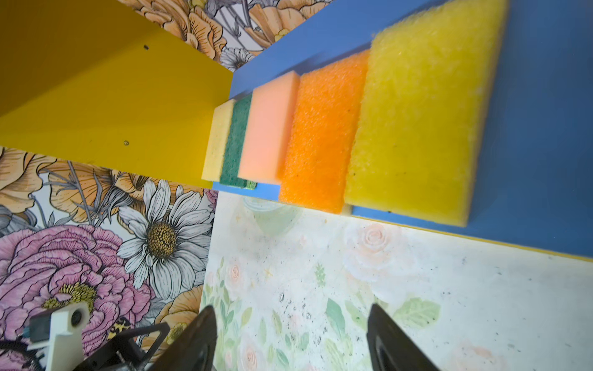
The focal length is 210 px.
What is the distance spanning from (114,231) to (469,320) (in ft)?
2.413

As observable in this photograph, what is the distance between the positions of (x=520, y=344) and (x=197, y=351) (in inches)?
10.63

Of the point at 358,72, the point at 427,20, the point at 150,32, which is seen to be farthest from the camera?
the point at 150,32

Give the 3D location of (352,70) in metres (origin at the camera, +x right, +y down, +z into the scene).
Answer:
(0.043, -0.083, 0.169)

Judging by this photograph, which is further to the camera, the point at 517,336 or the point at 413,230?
the point at 413,230

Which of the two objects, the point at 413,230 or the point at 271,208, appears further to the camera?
the point at 271,208

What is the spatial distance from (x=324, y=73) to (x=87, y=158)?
0.300m

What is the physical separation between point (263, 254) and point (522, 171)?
425mm

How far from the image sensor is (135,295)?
0.567m

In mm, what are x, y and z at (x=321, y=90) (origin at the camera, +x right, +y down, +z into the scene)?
(21, -77, 189)

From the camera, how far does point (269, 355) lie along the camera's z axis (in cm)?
38.9

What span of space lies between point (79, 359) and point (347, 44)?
1.603 ft

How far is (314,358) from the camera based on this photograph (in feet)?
1.046

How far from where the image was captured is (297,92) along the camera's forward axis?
0.209 m

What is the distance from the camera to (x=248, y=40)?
0.483m

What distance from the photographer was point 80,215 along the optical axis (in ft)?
1.625

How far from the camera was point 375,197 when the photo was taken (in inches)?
5.37

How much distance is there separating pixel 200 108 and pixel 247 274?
346 millimetres

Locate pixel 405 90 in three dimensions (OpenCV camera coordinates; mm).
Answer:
(68, -55, 137)

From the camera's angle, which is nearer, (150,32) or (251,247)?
(150,32)

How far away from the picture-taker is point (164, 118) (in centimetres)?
31.3

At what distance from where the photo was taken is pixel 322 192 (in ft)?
0.549

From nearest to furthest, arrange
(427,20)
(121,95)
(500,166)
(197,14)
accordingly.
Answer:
1. (500,166)
2. (427,20)
3. (121,95)
4. (197,14)
